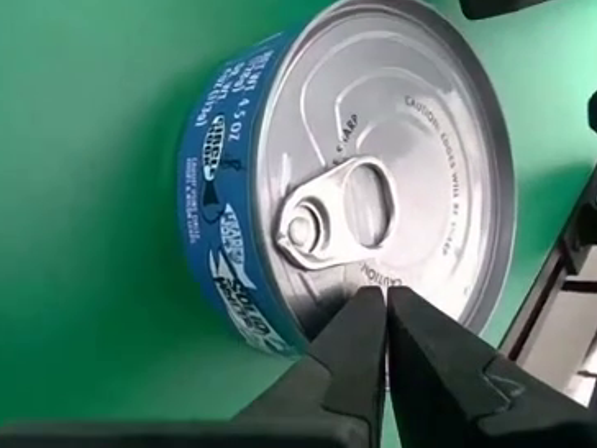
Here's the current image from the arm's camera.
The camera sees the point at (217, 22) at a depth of 12.1 cm.
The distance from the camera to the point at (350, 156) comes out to 11.0 cm.
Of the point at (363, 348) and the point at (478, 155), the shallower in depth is the point at (363, 348).
